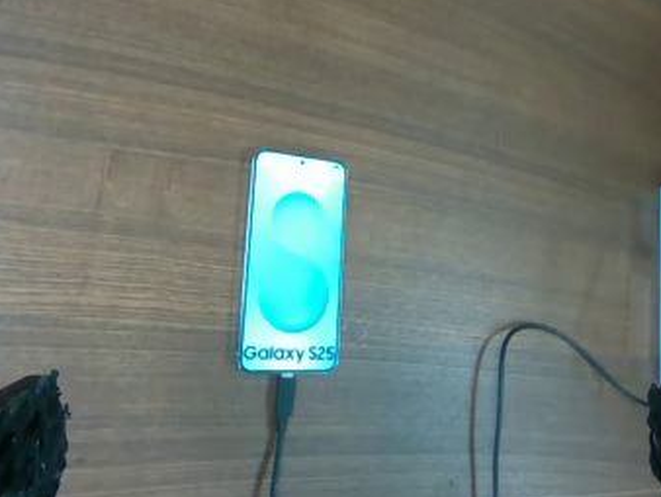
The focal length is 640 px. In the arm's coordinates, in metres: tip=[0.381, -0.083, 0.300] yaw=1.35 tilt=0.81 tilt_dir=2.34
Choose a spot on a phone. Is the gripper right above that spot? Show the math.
Phone: pixel (298, 186)
Going straight down, the gripper lands at: (91, 336)
Error right in the image ≈ 0.122 m
Error up in the image ≈ 0.100 m
Image right, in the arm's axes = (cos(yaw), sin(yaw)) = (cos(1.35), sin(1.35)) = (0.219, 0.976)
Image up, in the arm's axes = (-sin(yaw), cos(yaw)) = (-0.976, 0.219)
Move = error right × image right + error up × image up = 0.122 × (0.219, 0.976) + 0.100 × (-0.976, 0.219) = (-0.071, 0.141) m
Target = tip + move = (0.381, -0.083) + (-0.071, 0.141) = (0.310, 0.058) m
Distance to move = √((-0.071)² + 0.141²) = 0.158 m
Lined up (within 0.02 m)? 0.158 ≥ 0.02, so no
